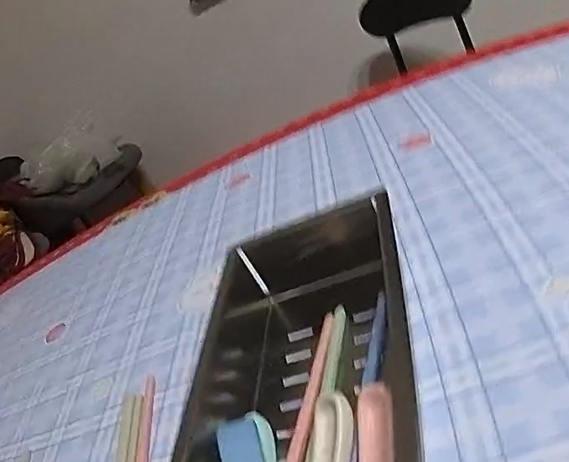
By what amount is pixel 52,150 deeper than pixel 276,371? Tell me briefly. -> Looks like 86.3 centimetres.
By what amount is pixel 326,29 deeper than pixel 508,364? Tell me briefly. -> Looks like 100.9 centimetres.
By what amount is pixel 77,267 deeper than pixel 51,459? Tell me briefly. -> Looks like 26.9 centimetres.
Give the depth of pixel 196,64 relative to the camera. Tell me briefly. -> Its depth is about 124.5 centimetres.
